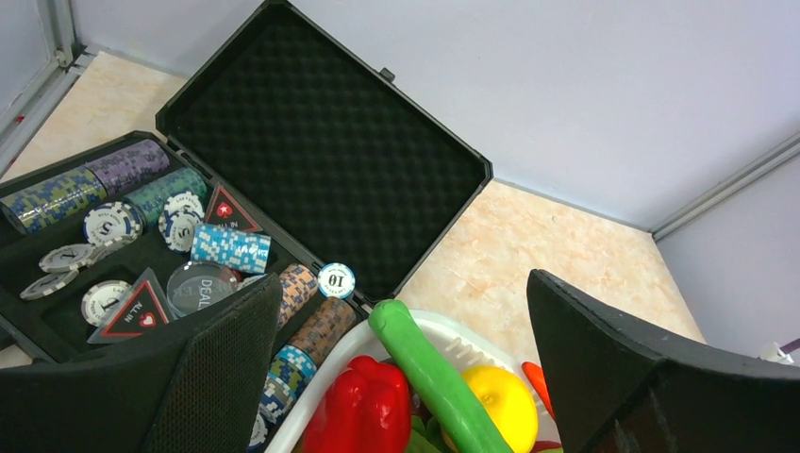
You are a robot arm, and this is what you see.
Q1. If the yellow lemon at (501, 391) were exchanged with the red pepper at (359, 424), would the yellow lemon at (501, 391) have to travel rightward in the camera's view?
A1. no

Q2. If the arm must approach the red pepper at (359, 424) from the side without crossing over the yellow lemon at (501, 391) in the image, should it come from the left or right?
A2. left

